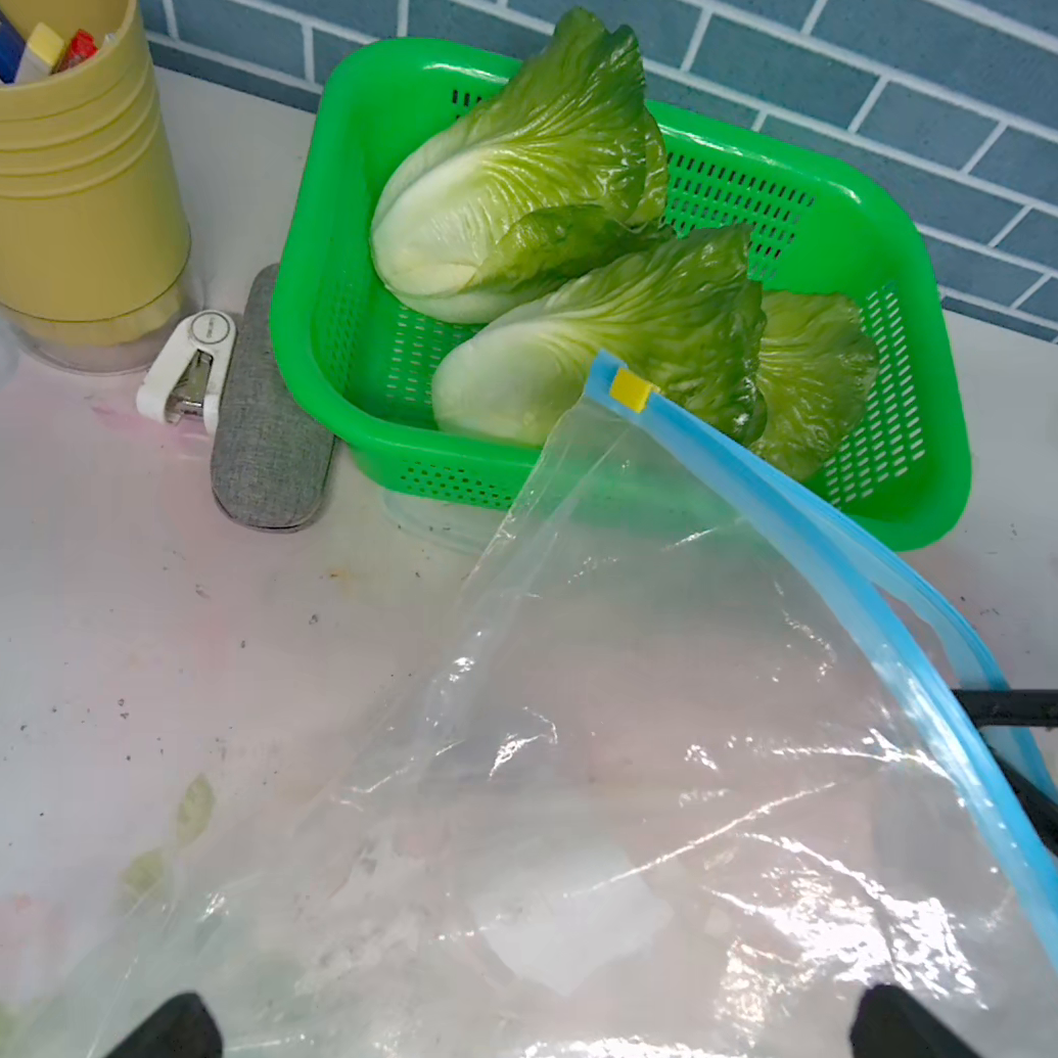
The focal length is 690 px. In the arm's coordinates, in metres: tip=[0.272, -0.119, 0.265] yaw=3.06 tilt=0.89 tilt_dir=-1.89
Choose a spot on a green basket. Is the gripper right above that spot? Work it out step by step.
Green basket: at (361, 349)
Going straight down, the gripper lands at: (388, 935)
Offset right in the picture ~ -0.039 m
Offset up in the picture ~ 0.310 m
Picture right, in the arm's axes = (cos(yaw), sin(yaw)) = (cos(3.06), sin(3.06)) = (-0.997, 0.082)
Picture up, in the arm's axes = (-sin(yaw), cos(yaw)) = (-0.082, -0.997)
Move = offset right * picture right + offset up * picture up = -0.039 * (-0.997, 0.082) + 0.310 * (-0.082, -0.997) = (0.013, -0.312) m
Goal = tip + move = (0.272, -0.119) + (0.013, -0.312) = (0.285, -0.431) m
Distance to move = sqrt(0.013**2 + (-0.312)**2) = 0.312 m
Lined up (within 0.02 m)? 0.312 >= 0.02, so no
